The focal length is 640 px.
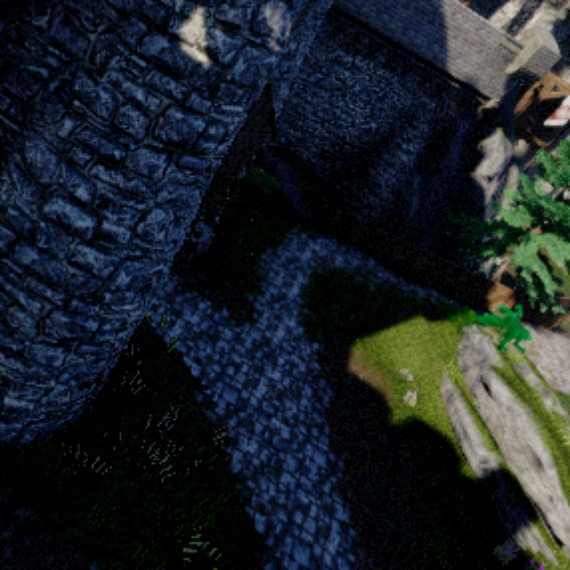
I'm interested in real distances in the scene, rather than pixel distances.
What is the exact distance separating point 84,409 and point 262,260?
34.0 feet

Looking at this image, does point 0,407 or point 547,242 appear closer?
point 0,407

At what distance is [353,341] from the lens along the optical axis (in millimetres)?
22744

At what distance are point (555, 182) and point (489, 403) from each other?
10.8 m

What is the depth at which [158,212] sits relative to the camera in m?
10.4

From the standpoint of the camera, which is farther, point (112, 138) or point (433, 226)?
point (433, 226)

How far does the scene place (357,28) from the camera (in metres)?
24.1

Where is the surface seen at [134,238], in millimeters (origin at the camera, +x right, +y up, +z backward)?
(-2551, 830, -10655)

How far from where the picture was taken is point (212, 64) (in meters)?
9.12

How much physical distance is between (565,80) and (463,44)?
26213 mm

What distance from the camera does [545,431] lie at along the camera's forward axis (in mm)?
19798

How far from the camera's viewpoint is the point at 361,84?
87.1ft

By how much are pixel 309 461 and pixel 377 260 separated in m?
12.8

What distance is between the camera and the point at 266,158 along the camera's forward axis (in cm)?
2747

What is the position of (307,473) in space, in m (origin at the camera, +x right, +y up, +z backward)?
(0.48, -4.40, -17.08)

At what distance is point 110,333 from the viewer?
1191cm

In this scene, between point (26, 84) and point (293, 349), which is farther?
point (293, 349)

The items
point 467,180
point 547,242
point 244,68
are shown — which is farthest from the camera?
point 467,180

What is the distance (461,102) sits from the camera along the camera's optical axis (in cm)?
2837

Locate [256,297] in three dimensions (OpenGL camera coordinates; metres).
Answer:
(-0.99, -0.26, -21.06)

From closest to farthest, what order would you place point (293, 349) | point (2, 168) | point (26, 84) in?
point (26, 84)
point (2, 168)
point (293, 349)

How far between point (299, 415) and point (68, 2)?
12.6 metres

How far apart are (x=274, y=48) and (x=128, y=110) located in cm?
246
